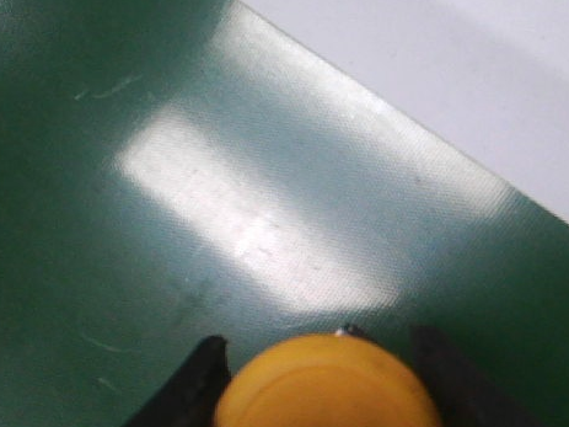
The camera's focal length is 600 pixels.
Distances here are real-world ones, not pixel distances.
**Tell me how far it is between point (x=381, y=337) and point (x=316, y=227).**
3.6cm

**From the camera, how far is point (x=316, y=227)?**
17.2cm

**Straight-line distance, point (x=487, y=151) to point (x=279, y=395)?**
18.2cm

**What's the camera-distance offset of point (x=559, y=172) beyond point (x=279, y=395)?**
14.9cm

**Is point (x=381, y=337) nearer the camera than point (x=487, y=151) is? Yes or no?**
yes

**Guess how far point (x=565, y=164) is from the lens.**
23.7cm

**What's the straight distance from point (x=565, y=164) over to point (x=559, y=172)?**
0.4cm

